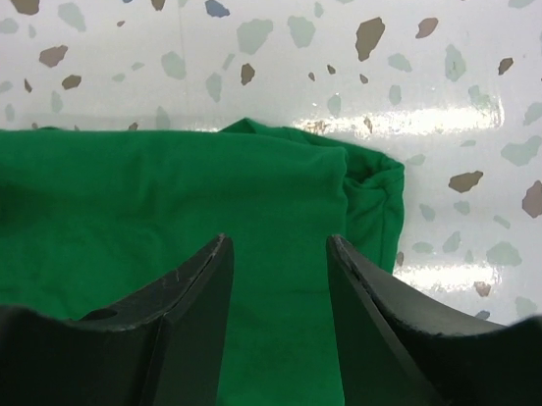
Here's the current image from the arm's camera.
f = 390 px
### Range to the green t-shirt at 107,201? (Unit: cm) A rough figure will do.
22cm.

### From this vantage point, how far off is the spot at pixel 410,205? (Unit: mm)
227mm.

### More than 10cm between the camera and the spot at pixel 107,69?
Yes.

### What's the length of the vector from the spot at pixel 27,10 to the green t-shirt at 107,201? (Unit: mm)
143mm.

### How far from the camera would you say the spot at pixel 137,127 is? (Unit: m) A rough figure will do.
0.25m.

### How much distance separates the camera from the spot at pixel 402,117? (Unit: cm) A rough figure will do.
22cm.

